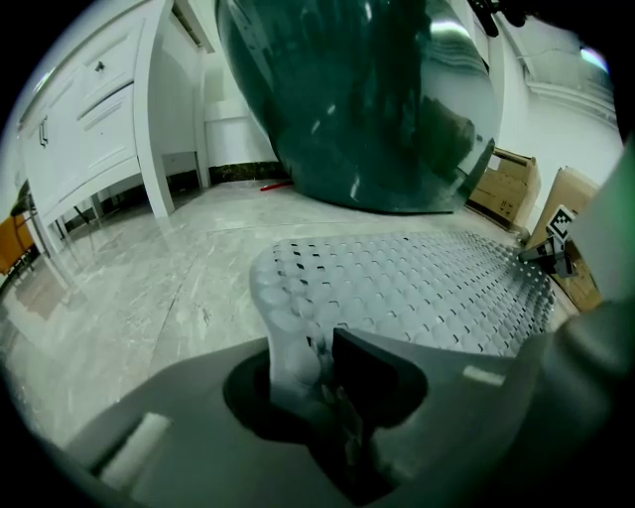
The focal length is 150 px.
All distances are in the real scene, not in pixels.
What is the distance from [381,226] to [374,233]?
0.164 ft

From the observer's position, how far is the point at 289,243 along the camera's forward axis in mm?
208

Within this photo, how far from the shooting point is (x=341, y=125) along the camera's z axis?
268 mm

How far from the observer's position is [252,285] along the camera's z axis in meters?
0.155

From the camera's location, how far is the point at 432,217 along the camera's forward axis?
0.449 meters

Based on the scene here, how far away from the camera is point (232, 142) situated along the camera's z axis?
601 millimetres

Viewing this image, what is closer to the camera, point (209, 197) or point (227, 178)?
point (209, 197)

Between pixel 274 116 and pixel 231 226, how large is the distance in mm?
294

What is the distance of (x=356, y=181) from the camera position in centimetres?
35.4

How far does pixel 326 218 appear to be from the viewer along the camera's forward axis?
0.343 m

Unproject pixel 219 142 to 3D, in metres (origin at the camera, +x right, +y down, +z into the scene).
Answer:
(-0.507, -0.568, 0.582)

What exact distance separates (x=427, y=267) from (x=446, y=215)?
1.796 ft

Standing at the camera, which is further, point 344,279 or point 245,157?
point 245,157

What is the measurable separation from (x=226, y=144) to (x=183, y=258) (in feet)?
2.421

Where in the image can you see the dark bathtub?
(367, 100)

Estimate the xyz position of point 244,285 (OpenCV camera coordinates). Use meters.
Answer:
(-0.089, 0.039, 0.167)

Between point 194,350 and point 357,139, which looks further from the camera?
point 357,139

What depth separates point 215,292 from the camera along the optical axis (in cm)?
15.4
